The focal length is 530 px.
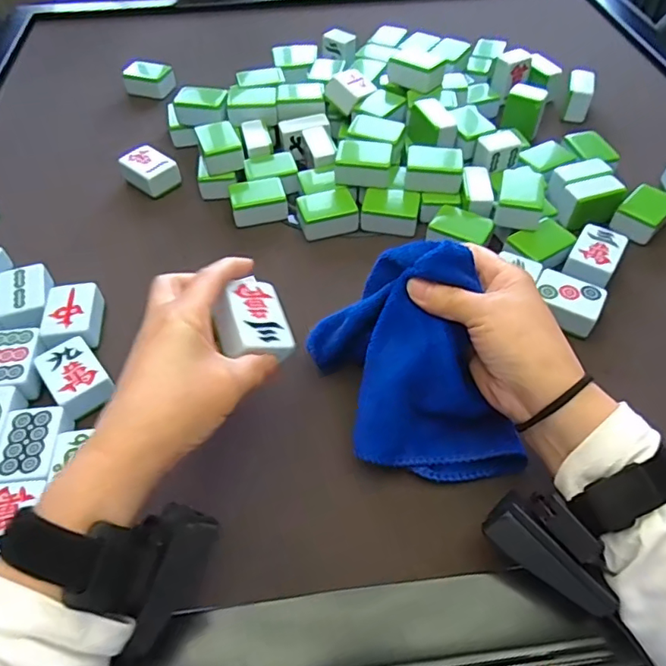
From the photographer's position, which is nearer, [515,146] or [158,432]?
[158,432]

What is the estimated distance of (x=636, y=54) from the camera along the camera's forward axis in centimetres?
69.7

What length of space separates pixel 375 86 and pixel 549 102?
0.700 ft

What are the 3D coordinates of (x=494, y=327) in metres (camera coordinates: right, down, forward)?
(0.092, -0.003, 0.304)

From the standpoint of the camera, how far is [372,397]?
347mm

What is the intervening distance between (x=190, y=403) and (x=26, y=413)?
0.173 meters

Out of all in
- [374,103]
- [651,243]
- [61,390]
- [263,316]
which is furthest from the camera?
[374,103]

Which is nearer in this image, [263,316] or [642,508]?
[642,508]

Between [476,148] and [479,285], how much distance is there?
0.777 ft

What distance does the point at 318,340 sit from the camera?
39.4 centimetres

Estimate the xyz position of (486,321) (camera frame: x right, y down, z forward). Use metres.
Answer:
(0.089, -0.007, 0.308)

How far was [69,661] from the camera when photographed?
22.0cm

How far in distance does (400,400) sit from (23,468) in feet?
0.800

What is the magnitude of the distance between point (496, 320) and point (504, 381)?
36mm

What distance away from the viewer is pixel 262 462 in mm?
368

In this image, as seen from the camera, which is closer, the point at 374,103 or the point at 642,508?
the point at 642,508

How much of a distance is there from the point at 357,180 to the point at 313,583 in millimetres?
352

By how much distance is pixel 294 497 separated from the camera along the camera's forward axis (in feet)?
1.191

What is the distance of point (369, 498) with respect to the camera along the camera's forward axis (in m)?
0.365

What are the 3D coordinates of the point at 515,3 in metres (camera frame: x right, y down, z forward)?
(0.286, -0.517, 0.832)

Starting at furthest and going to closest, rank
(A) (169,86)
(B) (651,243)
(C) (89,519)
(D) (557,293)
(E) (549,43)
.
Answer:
(E) (549,43)
(A) (169,86)
(B) (651,243)
(D) (557,293)
(C) (89,519)

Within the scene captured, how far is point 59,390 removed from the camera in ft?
1.220

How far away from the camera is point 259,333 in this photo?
0.319 metres
